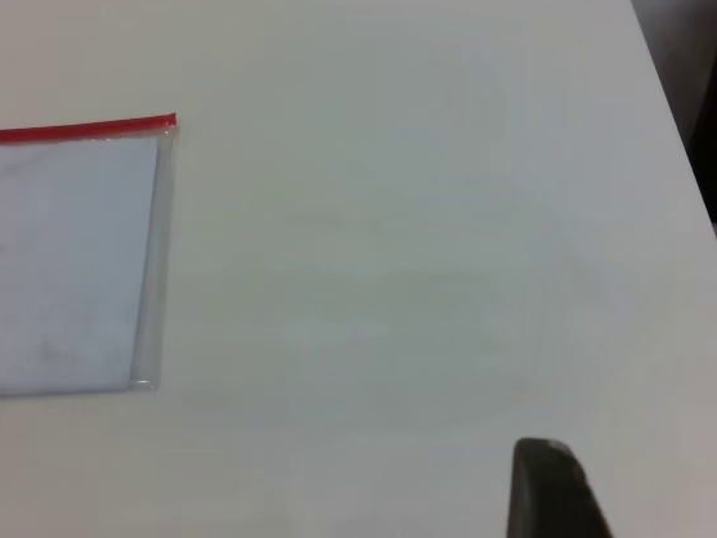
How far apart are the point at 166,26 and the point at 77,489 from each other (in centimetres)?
41.2

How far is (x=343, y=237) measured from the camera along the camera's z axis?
1.879ft

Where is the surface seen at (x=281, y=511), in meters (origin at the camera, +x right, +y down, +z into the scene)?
(-0.046, 0.146, 0.468)

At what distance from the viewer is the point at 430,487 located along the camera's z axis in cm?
47.6

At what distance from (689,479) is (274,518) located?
249 mm

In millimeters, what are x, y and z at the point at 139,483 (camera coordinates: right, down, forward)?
(-134, 132, 478)

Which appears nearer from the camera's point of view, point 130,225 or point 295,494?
point 295,494

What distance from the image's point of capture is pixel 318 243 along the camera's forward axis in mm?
570

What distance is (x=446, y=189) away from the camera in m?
0.59

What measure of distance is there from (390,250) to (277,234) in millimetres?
84

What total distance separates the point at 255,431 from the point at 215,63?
0.33m

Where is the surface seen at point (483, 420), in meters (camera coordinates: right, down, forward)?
(0.079, 0.096, 0.499)

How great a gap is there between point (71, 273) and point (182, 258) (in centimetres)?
7.8

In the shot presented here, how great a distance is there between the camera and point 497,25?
2.271ft

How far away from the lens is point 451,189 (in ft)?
1.95

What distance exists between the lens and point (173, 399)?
50.6 cm

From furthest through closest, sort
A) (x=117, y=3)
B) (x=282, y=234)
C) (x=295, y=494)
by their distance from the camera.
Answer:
(x=117, y=3), (x=282, y=234), (x=295, y=494)

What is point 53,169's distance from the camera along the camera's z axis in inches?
23.85

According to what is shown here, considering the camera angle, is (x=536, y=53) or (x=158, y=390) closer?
(x=158, y=390)

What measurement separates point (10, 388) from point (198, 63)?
0.31 m

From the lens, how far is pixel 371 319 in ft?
1.76

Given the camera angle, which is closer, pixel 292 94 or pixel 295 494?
pixel 295 494

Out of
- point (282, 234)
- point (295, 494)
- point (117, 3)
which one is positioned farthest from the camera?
point (117, 3)
